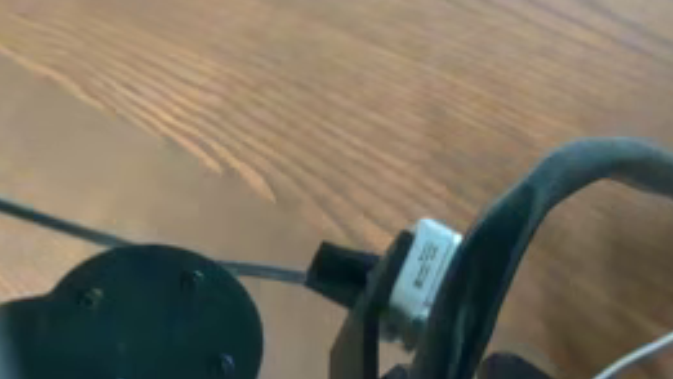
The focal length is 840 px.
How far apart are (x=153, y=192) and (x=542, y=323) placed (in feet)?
1.125

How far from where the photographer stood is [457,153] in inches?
22.65

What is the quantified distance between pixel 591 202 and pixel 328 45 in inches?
9.95

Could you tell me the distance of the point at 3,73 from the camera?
847 millimetres

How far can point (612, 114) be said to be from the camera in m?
0.536

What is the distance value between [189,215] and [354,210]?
0.146 metres

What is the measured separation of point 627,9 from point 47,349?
18.67 inches

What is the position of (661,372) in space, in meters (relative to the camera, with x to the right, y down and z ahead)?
(0.182, 0.103, 0.457)

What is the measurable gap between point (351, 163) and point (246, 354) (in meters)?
0.405

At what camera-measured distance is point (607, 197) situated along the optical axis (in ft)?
1.688

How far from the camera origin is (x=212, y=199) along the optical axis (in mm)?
658

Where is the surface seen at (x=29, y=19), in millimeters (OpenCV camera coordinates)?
(-307, -169, 864)

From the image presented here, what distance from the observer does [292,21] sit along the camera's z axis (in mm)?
696

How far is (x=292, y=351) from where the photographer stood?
569mm

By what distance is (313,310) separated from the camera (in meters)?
0.576

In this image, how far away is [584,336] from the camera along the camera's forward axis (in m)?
0.485

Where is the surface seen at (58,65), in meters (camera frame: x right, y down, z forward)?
(-0.264, -0.115, 0.814)
